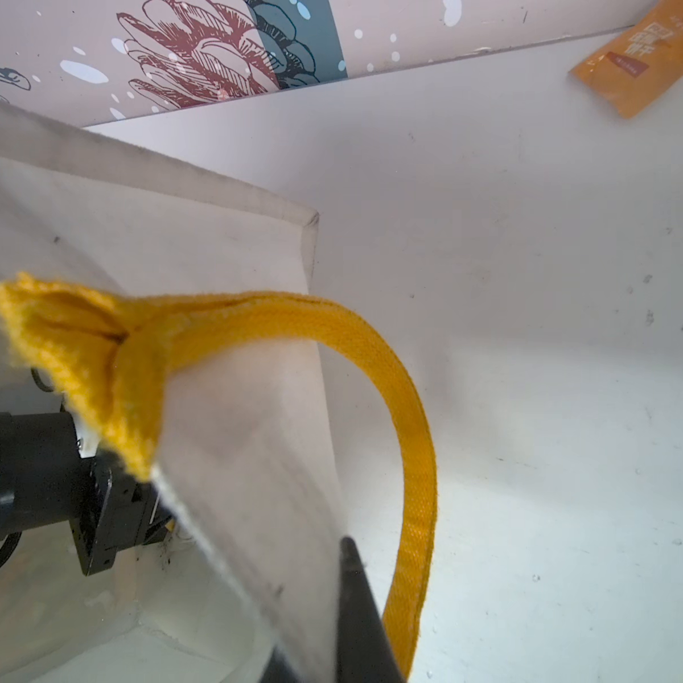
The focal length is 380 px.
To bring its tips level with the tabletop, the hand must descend 19 cm.
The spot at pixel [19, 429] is 16 cm above the tabletop.
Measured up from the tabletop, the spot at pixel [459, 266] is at 0 cm.
